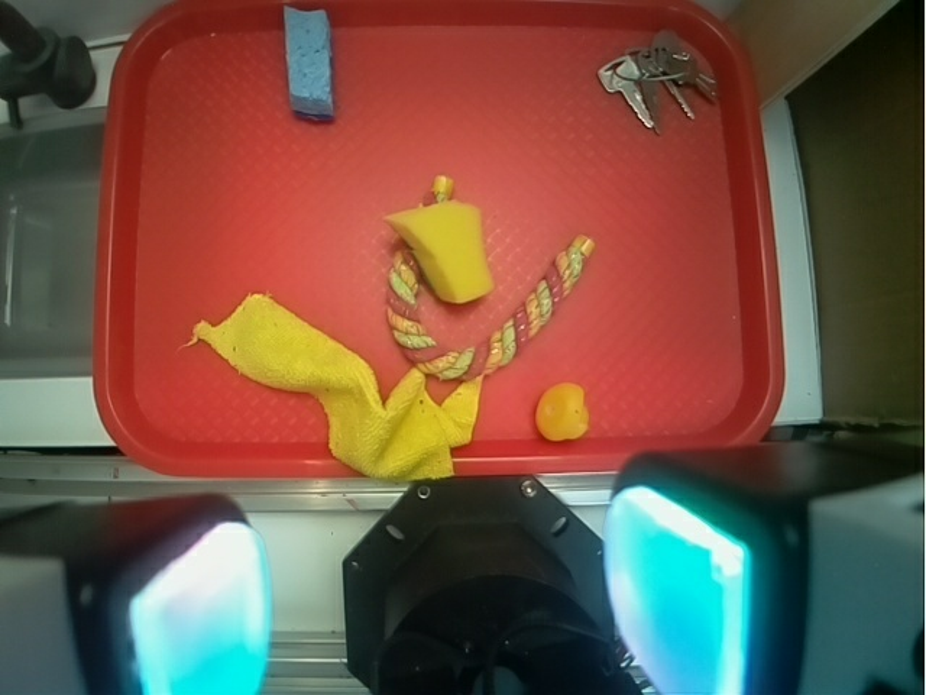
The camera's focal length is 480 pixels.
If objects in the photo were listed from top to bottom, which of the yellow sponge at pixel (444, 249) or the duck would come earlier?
the yellow sponge
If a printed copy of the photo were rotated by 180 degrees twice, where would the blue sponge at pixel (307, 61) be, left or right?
left
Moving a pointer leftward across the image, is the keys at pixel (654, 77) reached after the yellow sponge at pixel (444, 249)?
no
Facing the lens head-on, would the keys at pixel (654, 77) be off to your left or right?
left
